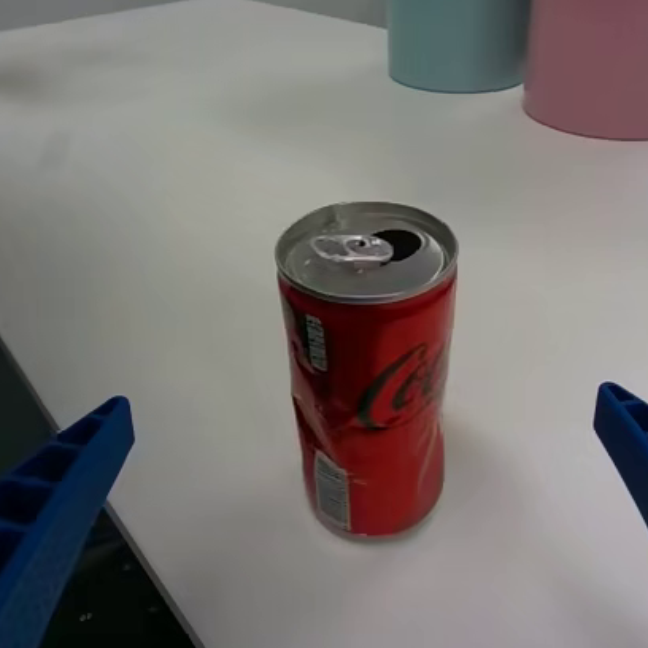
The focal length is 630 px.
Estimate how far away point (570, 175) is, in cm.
45.3
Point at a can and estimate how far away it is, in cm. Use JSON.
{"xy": [369, 369], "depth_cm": 16.9}
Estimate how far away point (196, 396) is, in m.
0.273
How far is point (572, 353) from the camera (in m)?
0.289
